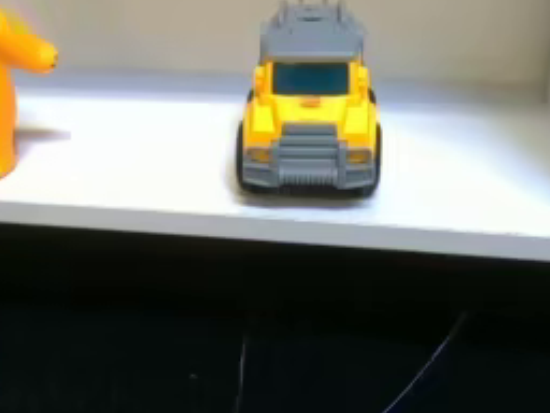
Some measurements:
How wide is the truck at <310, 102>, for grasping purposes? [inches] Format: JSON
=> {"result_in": 2.0}
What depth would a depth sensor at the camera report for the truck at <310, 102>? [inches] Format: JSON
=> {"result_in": 11.2}
